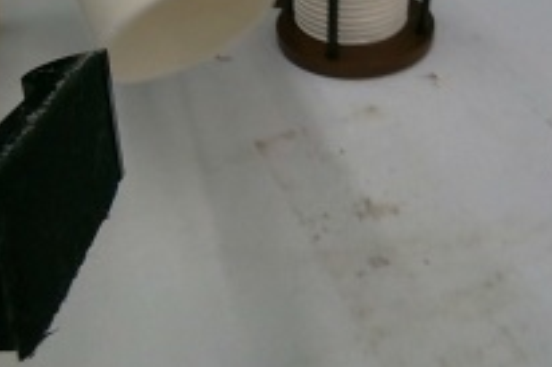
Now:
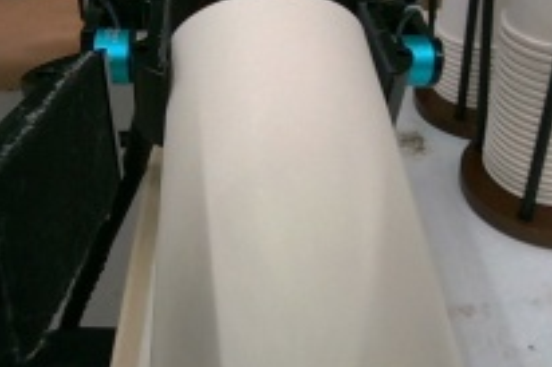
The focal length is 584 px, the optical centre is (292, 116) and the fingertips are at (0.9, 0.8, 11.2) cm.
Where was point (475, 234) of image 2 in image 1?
[293, 79]
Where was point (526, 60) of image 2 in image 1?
out of view
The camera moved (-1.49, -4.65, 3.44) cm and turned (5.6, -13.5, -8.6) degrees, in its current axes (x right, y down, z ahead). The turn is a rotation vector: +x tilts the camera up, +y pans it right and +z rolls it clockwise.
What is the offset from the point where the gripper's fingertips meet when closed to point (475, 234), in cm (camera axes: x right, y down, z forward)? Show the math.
Same point in image 1: (293, 79)
Lens distortion: small
Corrected for the turn = (293, 79) rotated by (-5.6, 13.5, 8.6) degrees = (434, 147)
Parallax in y = 147 - 234 = -87 px
Pixels from centre = 147 - 116 = 31 px
Depth = (focal length · move down - pixels from centre · move ahead) / parallax = (584 · (-4.65) - 31 · 3.44) / (-87) = (-2715.6 - 106.64) / (-87) = -2822.24 / (-87) = 32.4 cm
Right of the camera = (x - centre x) · depth / focal length = (475 - 292) · 32.4 / 584 = 10.2 cm
Down from the camera = (y - centre y) · depth / focal length = (234 - 116) · 32.4 / 584 = 6.5 cm
Offset = (right, down, depth) - fingertips = (10.2, 6.5, 32.4) - (0.9, 0.8, 11.2) = (9.3, 5.7, 21.2) cm
Between the fingers? no
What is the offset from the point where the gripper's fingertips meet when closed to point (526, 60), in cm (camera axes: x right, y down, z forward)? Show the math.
Same point in image 1: out of view, so can't triangulate
Depth by eye ≈ 29.2 cm
Right of the camera = (x - centre x) · depth / focal length = (526 - 292) · 29.2 / 584 = 11.7 cm
Down from the camera = (y - centre y) · depth / focal length = (60 - 116) · 29.2 / 584 = -2.8 cm
Offset = (right, down, depth) - fingertips = (11.7, -2.8, 29.2) - (0.9, 0.8, 11.2) = (10.8, -3.6, 18.0) cm
Between the fingers? no
